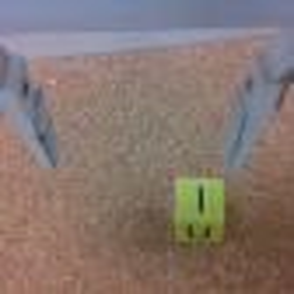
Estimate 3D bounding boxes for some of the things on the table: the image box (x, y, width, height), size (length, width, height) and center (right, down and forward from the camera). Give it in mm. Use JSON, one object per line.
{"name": "yellow cube", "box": [175, 178, 49, 64], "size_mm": [35, 34, 35], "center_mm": [37, 47, 267]}

